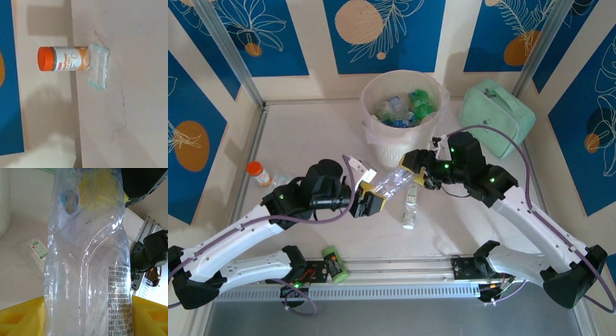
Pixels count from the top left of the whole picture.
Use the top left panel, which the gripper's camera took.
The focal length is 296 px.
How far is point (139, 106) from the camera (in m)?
0.52
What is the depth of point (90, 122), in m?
0.69
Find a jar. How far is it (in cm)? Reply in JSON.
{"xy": [61, 59], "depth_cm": 61.7}
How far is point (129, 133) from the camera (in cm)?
55.4
